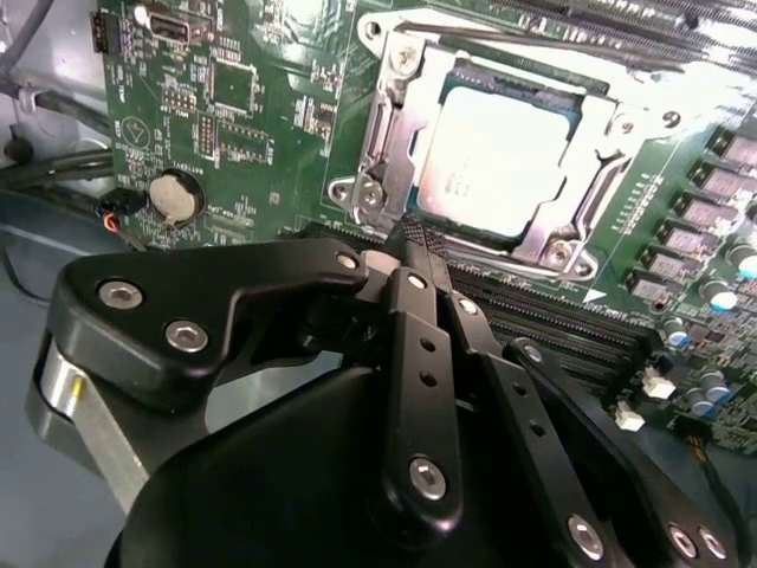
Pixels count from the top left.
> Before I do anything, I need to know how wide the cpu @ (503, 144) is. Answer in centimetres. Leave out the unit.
4.4
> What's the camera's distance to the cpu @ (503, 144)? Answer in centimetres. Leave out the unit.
14.7
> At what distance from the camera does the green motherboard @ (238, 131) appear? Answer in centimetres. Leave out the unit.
17.3
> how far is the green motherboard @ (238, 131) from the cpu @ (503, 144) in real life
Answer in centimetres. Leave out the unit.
9.5
